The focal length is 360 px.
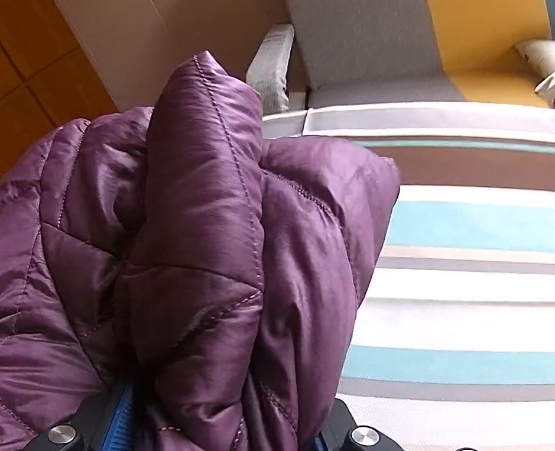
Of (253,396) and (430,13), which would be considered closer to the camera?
(253,396)

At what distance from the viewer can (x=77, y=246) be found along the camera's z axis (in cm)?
12.3

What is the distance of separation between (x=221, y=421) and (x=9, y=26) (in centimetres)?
152.6

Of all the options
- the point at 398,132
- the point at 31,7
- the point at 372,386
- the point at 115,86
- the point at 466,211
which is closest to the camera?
the point at 372,386

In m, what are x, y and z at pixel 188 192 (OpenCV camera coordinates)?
(-0.024, -0.009, 0.097)

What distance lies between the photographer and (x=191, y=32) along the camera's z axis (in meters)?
1.240

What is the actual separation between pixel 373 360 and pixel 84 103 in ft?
5.143

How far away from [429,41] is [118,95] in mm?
1290

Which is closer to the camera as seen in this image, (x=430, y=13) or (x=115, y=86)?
(x=430, y=13)

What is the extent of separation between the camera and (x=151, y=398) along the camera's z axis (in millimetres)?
87

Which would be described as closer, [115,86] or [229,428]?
[229,428]

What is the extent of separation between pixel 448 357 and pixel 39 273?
0.173 meters

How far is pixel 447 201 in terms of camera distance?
206mm

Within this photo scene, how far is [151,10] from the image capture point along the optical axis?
1.190 meters

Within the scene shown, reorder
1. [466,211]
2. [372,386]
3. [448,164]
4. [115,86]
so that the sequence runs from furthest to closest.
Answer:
[115,86]
[448,164]
[466,211]
[372,386]

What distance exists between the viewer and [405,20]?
78.5 centimetres

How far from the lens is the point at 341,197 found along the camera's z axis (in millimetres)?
109

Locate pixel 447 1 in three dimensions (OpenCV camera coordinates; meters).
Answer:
(0.448, -0.570, 0.725)

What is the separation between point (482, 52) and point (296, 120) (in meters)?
0.775

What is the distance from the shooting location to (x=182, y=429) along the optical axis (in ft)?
0.253

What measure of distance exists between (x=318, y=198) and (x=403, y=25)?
906 millimetres

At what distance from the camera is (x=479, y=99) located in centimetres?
68.2

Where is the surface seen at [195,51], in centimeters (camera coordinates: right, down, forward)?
(-28.7, -68.4, 129.5)
